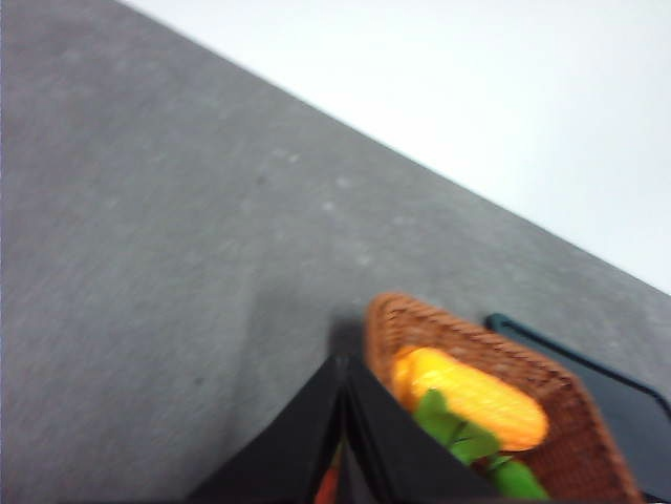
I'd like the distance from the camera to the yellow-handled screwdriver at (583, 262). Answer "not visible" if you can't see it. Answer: not visible
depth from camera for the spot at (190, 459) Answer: Approx. 24.5 centimetres.
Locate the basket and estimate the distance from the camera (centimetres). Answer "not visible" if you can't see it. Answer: (587, 462), 33.1 centimetres
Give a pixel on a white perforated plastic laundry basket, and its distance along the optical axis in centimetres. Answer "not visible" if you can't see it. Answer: not visible
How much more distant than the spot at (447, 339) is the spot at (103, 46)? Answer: Approx. 17.8 centimetres.
